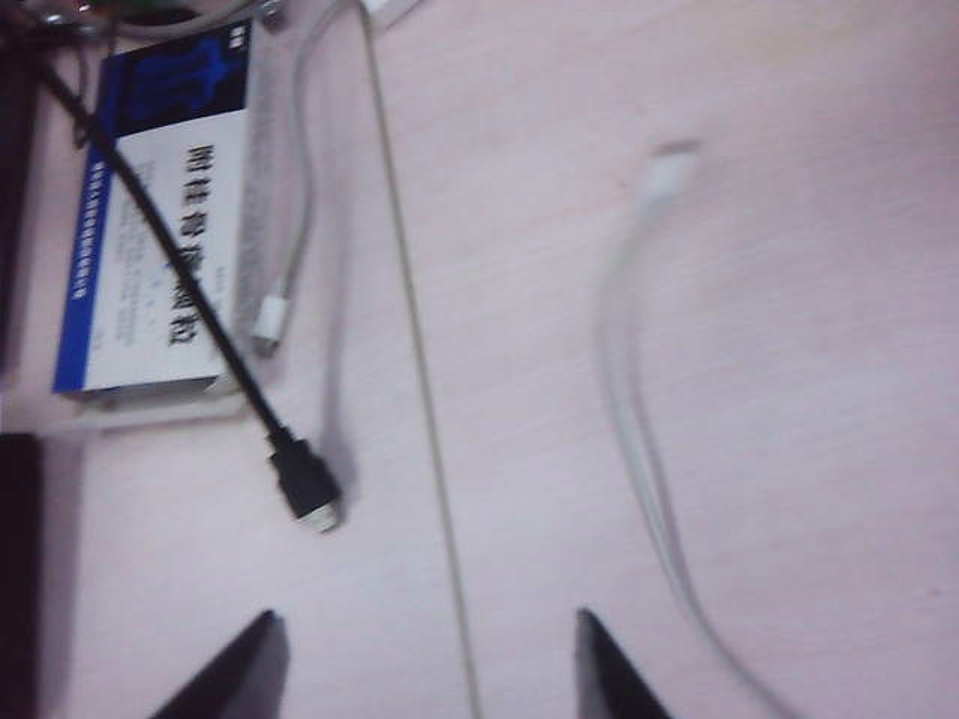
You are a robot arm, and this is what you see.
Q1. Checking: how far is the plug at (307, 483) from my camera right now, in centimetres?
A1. 28.1

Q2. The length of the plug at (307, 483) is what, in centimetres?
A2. 4.5

